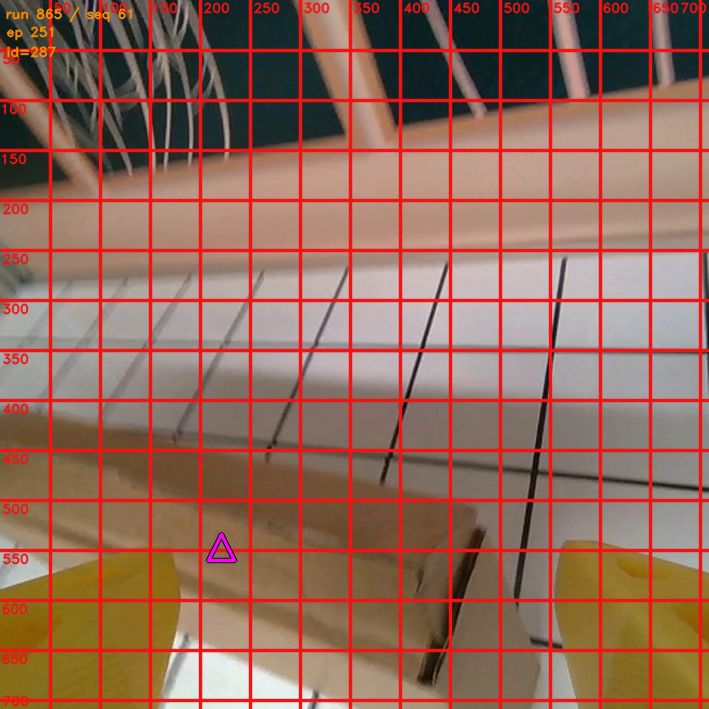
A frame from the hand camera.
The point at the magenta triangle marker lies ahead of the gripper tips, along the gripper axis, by 89 millimetres.
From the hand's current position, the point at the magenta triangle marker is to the left.
